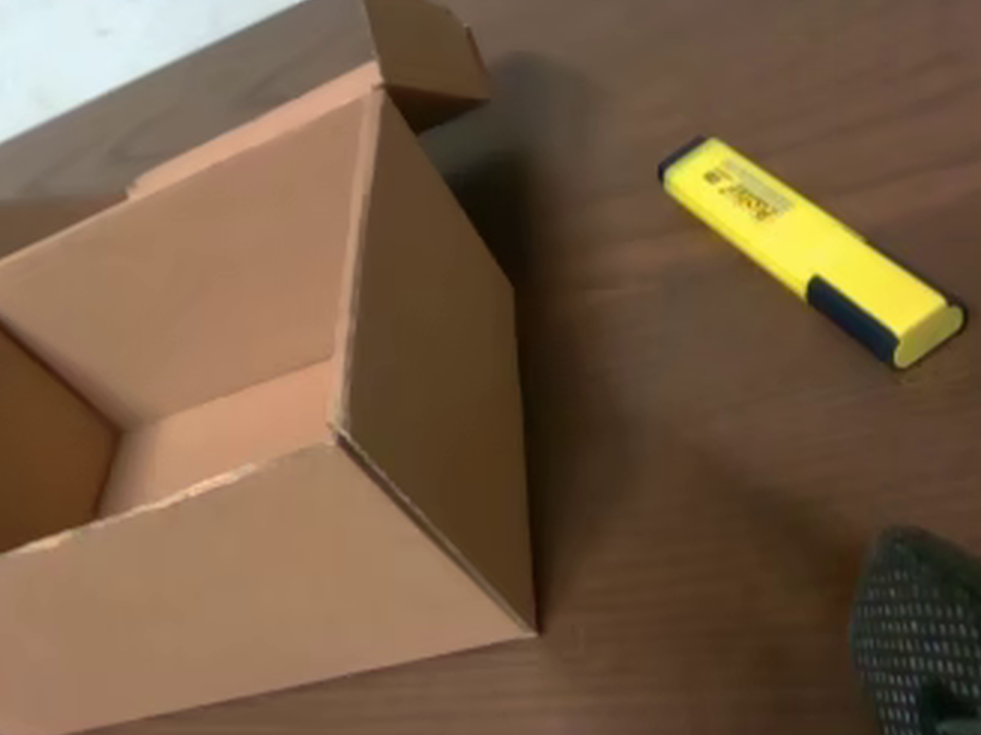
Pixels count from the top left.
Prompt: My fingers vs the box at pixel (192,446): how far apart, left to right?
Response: 0.079 metres to the left

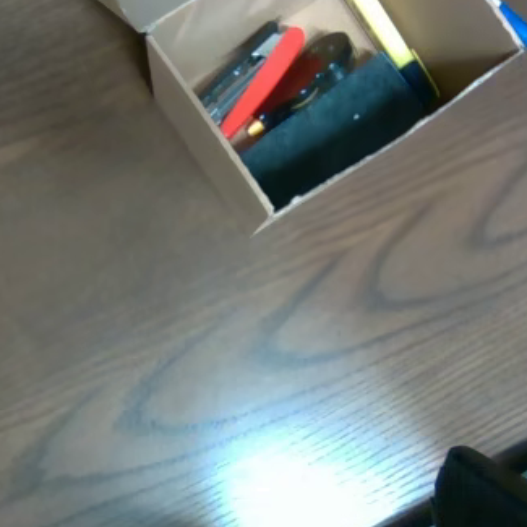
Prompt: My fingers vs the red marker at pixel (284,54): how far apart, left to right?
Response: 0.071 metres to the right

